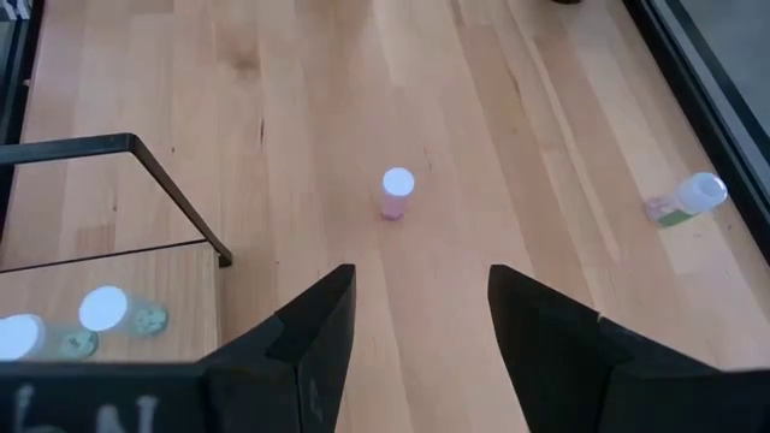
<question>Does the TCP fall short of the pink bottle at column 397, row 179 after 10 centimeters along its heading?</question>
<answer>Yes.</answer>
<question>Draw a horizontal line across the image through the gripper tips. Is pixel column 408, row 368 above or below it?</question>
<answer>Below.</answer>
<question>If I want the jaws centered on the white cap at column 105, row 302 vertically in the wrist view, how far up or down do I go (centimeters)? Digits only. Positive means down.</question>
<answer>7.2</answer>
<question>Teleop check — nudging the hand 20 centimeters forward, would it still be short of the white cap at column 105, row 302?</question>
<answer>No.</answer>
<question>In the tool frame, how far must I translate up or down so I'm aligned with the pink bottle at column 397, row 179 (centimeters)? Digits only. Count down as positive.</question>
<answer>3.0</answer>
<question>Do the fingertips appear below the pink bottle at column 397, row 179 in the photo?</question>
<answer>Yes.</answer>
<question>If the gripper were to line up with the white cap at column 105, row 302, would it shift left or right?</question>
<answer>left</answer>
